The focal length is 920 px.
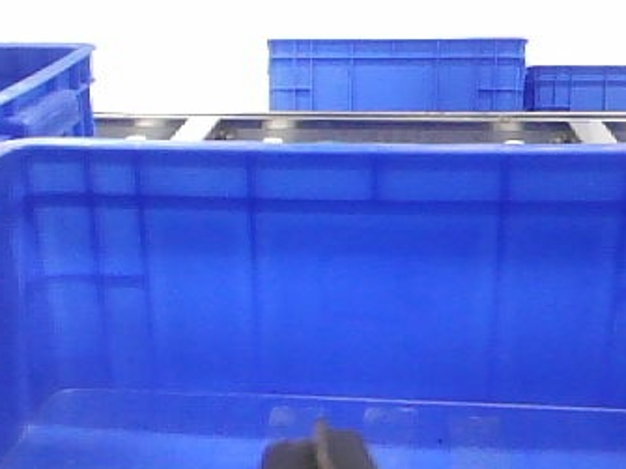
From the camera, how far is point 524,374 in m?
0.54

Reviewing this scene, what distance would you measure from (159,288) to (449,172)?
0.18 m

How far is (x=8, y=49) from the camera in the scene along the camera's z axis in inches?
33.13

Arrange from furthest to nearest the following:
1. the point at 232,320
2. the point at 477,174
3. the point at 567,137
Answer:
the point at 567,137 → the point at 232,320 → the point at 477,174

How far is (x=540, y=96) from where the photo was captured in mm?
1834

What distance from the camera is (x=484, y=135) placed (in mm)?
1164

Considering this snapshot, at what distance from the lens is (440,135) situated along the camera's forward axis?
3.841ft

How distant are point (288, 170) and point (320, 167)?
0.70 inches

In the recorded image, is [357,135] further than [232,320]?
Yes

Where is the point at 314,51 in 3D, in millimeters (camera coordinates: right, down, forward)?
(3, -306, 1544)

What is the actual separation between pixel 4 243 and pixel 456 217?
9.80 inches

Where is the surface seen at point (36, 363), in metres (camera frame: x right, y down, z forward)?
(-0.164, 0.077, 0.543)

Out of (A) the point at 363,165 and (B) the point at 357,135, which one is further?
(B) the point at 357,135

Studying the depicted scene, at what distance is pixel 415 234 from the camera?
0.51 m

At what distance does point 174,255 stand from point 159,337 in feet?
0.18

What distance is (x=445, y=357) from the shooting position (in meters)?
0.54

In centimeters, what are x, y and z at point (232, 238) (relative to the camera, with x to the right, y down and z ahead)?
(-4.6, 0.2, 52.2)

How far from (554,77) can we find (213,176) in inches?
57.02

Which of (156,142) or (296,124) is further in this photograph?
(296,124)

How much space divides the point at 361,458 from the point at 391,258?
1.366 ft

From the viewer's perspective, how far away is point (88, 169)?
20.37 inches

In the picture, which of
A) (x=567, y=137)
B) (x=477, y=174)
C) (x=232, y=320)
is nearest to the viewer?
(x=477, y=174)

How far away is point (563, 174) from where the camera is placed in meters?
0.49
